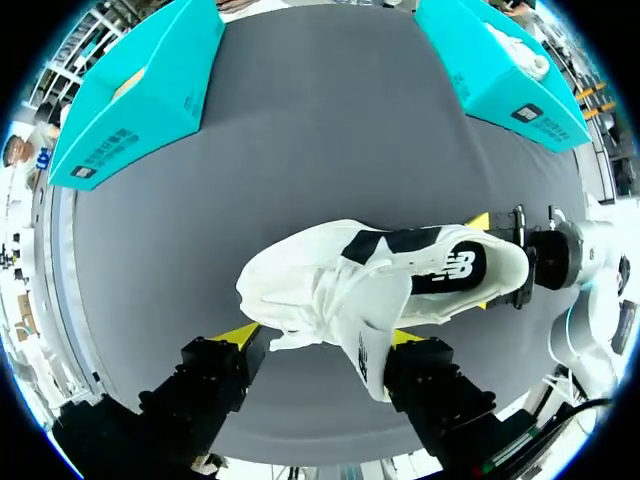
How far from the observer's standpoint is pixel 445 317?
15.5cm

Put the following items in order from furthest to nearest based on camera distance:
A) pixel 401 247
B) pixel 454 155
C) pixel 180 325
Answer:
pixel 180 325
pixel 454 155
pixel 401 247

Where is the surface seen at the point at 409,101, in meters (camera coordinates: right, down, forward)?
(0.127, -0.201, 0.225)

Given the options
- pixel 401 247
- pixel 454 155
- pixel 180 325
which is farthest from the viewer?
pixel 180 325

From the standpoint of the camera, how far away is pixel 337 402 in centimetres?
25.1

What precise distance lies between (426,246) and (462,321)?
185 millimetres

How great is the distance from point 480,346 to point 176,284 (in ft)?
1.582

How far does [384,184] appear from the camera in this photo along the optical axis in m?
0.235

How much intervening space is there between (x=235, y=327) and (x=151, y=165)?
0.936 feet

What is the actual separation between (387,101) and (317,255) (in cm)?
22.8

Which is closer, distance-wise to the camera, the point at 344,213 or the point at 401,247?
the point at 401,247

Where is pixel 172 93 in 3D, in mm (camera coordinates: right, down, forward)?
(-174, -181, 157)

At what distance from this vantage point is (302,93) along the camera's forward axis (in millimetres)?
231

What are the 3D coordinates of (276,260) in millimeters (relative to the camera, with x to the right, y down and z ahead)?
(-39, 14, 194)

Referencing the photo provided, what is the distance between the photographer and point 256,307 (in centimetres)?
19.0

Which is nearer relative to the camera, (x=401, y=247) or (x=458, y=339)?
(x=401, y=247)

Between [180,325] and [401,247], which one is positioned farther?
[180,325]

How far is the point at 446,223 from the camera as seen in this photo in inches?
9.21

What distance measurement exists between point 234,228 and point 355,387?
27.1 centimetres

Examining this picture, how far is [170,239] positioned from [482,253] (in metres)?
0.405

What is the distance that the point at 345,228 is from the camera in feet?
0.698

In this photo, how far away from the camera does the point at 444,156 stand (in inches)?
9.00

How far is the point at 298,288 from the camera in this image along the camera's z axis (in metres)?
0.177
